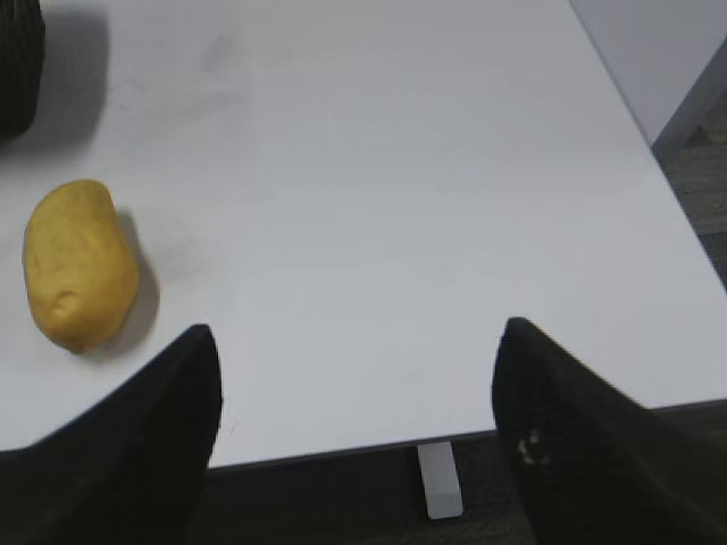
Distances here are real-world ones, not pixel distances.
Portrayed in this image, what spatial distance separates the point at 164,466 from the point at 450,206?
12.99 inches

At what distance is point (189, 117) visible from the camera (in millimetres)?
448

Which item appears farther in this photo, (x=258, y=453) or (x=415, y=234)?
(x=415, y=234)

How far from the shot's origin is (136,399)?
0.284ft

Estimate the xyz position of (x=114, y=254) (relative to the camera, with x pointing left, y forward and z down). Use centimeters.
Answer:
(14.7, 32.8, 0.2)

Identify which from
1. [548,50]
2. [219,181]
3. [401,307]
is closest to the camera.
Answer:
[401,307]

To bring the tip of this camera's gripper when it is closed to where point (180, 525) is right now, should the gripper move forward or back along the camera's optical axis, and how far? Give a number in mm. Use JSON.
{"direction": "back", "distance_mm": 23}

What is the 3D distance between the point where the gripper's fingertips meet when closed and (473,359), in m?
0.237

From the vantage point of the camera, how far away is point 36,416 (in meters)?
0.331

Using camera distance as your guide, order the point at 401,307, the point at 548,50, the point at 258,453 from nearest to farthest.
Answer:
the point at 258,453 < the point at 401,307 < the point at 548,50

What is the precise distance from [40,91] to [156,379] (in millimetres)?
468

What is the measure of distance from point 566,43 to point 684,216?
0.586ft

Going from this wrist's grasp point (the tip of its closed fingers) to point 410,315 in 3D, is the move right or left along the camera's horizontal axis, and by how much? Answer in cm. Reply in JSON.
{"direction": "right", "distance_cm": 3.0}

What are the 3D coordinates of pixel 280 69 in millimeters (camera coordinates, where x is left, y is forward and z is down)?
(72, 470, -153)

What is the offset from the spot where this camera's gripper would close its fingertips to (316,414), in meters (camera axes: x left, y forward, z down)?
(0.028, 0.209, 0.071)

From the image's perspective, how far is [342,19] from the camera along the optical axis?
0.496 m

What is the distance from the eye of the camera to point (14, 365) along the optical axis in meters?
0.347

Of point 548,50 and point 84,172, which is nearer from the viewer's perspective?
point 84,172

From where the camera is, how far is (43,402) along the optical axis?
33.5 cm

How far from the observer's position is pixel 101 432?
78 millimetres

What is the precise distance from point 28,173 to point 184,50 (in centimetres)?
16.2

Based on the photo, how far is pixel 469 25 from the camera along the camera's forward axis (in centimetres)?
48.5

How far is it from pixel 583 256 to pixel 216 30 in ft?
1.188

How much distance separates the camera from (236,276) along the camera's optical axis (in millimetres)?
377

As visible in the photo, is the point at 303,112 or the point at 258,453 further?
the point at 303,112

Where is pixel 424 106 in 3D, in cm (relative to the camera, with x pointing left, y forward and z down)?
(-4.6, 44.5, -11.6)

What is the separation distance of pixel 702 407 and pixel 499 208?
17.4 centimetres
